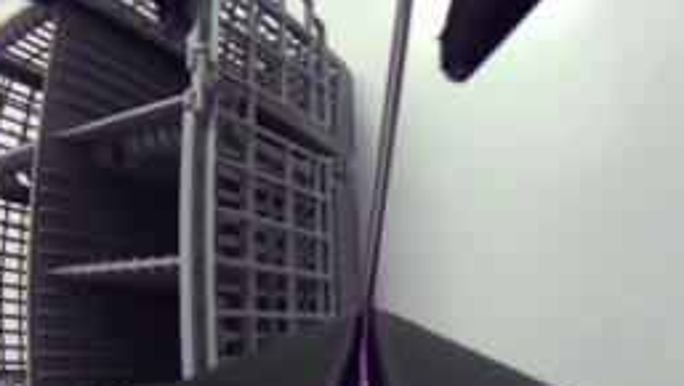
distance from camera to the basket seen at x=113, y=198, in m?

approximately 0.225m

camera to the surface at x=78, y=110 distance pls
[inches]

approximately 8.5in

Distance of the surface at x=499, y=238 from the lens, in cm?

approximately 23.9cm

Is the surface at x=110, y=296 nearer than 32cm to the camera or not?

yep

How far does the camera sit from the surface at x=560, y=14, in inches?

approximately 9.6in

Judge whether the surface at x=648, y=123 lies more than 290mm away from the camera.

nope

